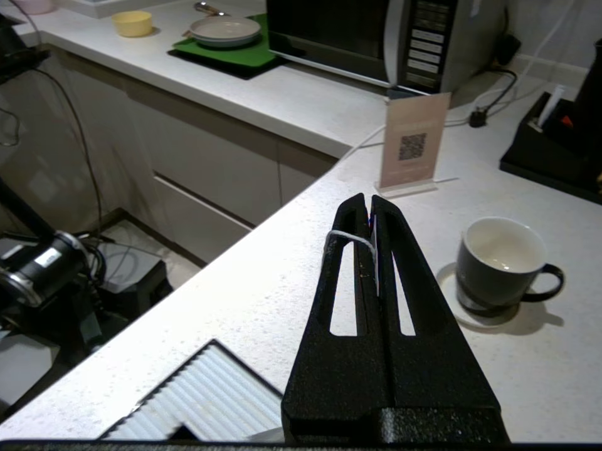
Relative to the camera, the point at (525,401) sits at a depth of 397 millimeters.
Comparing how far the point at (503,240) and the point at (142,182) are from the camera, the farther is the point at (142,182).
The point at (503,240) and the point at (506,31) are 793 millimeters apart.
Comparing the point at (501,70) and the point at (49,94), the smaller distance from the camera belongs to the point at (501,70).
